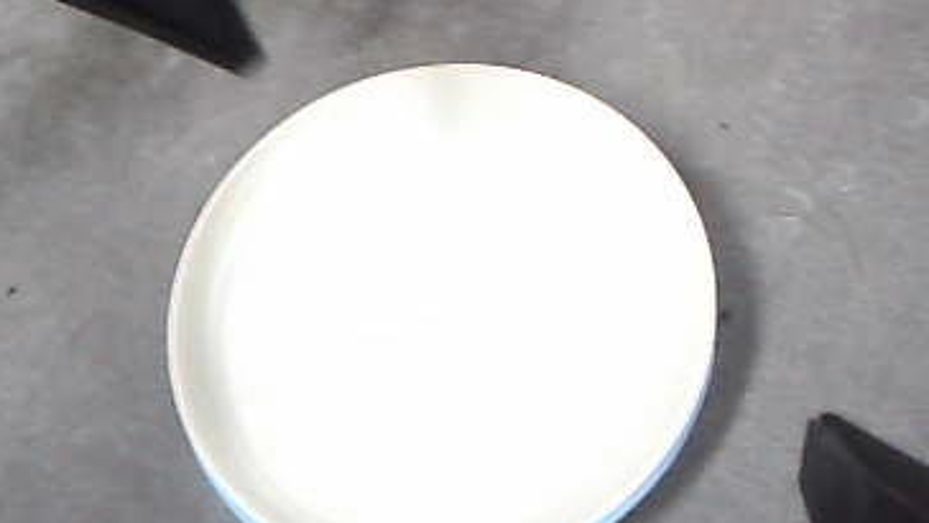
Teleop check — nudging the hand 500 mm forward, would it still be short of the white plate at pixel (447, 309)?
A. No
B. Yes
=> A.
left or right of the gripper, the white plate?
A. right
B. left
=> A.
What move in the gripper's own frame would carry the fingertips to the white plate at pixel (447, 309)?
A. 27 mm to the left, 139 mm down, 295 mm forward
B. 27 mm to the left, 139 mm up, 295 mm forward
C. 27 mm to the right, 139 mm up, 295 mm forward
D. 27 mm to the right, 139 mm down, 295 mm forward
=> D.
